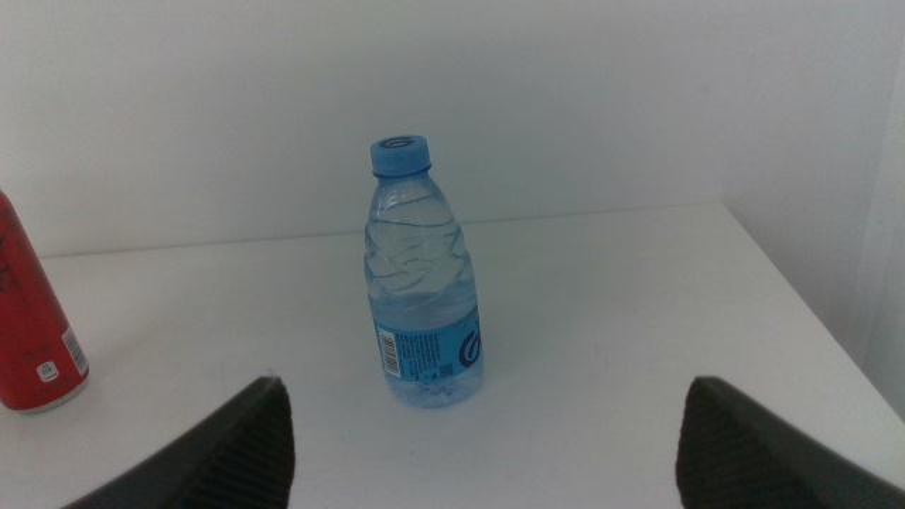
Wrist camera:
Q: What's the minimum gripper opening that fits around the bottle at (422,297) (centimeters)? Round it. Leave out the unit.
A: 6
